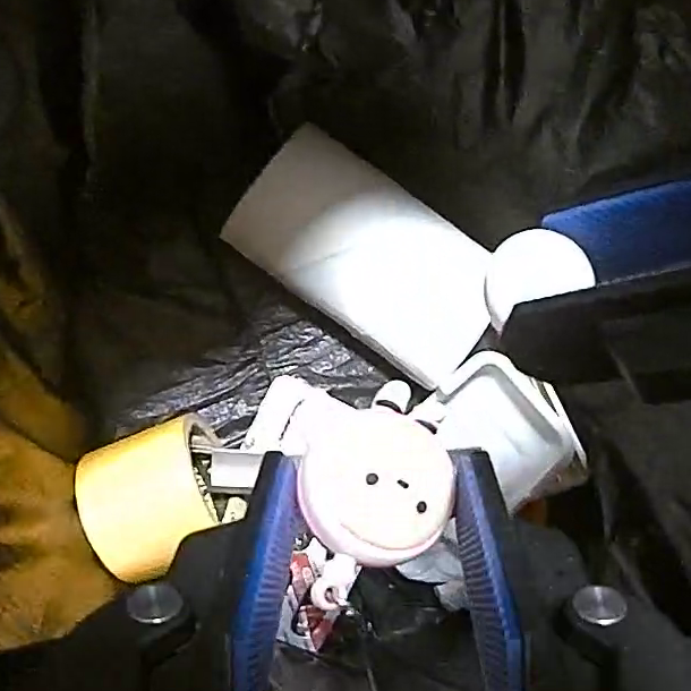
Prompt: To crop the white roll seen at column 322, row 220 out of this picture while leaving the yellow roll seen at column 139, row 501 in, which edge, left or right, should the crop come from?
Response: Right.

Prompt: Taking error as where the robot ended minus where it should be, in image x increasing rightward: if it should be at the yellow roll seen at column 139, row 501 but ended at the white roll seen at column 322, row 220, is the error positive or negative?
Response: Positive.

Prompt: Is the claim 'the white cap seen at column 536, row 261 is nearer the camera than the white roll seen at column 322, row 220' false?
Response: No.

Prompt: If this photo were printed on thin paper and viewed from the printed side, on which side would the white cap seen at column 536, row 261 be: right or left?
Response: Right.

